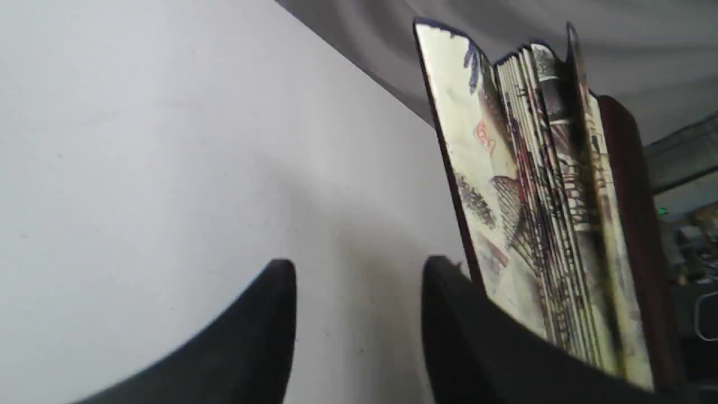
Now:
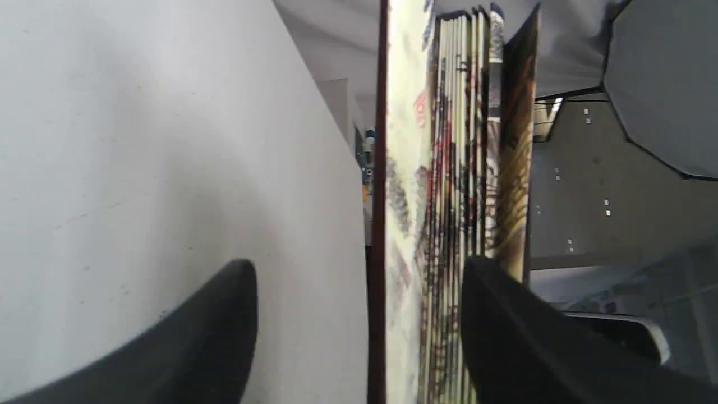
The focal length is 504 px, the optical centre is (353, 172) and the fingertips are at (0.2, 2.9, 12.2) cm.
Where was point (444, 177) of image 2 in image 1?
[529, 180]
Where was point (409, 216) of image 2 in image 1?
[491, 212]
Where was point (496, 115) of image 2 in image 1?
[557, 119]
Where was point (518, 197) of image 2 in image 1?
[595, 175]
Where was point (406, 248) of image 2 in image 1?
[495, 236]
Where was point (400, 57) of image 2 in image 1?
[448, 105]
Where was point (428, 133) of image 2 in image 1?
[503, 151]
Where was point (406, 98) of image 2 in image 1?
[463, 130]
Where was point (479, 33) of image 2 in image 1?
[527, 64]
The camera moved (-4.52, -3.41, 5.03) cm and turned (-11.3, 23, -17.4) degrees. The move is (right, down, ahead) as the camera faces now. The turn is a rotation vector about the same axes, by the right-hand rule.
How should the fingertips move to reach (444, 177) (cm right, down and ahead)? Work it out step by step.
Same point in image 1: (529, 180)
Lens distortion: small
Without the rotation = (529, 180) rotated by (11.3, -23, 17.4) degrees = (328, 102)
Shift in x = 328 - 444 = -116 px
Pixels from centre = 328 - 353 = -25 px
Depth = (focal length · move right - pixels from centre · move ahead) / shift = (504 · (-4.52) - (-25) · 5.03) / (-116) = (-2278.08 - (-125.75)) / (-116) = -2152.33 / (-116) = 18.6 cm
Right of the camera = (x - centre x) · depth / focal length = (444 - 353) · 18.6 / 504 = 3.4 cm
Down from the camera = (y - centre y) · depth / focal length = (177 - 172) · 18.6 / 504 = 0.2 cm
From the fingertips = (right, down, depth) - fingertips = (3.4, 0.2, 18.6) - (0.2, 2.9, 12.2) = (3.2, -2.7, 6.4) cm
Between the fingers? no
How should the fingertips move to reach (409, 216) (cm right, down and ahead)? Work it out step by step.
Same point in image 1: (491, 212)
Lens distortion: small
Without the rotation = (491, 212) rotated by (11.3, -23, 17.4) degrees = (285, 121)
Shift in x = 285 - 409 = -124 px
Pixels from centre = 285 - 353 = -68 px
Depth = (focal length · move right - pixels from centre · move ahead) / shift = (504 · (-4.52) - (-68) · 5.03) / (-124) = (-2278.08 - (-342.04)) / (-124) = -1936.04 / (-124) = 15.6 cm
Right of the camera = (x - centre x) · depth / focal length = (409 - 353) · 15.6 / 504 = 1.7 cm
Down from the camera = (y - centre y) · depth / focal length = (216 - 172) · 15.6 / 504 = 1.4 cm
From the fingertips = (right, down, depth) - fingertips = (1.7, 1.4, 15.6) - (0.2, 2.9, 12.2) = (1.5, -1.5, 3.4) cm
Between the fingers? no
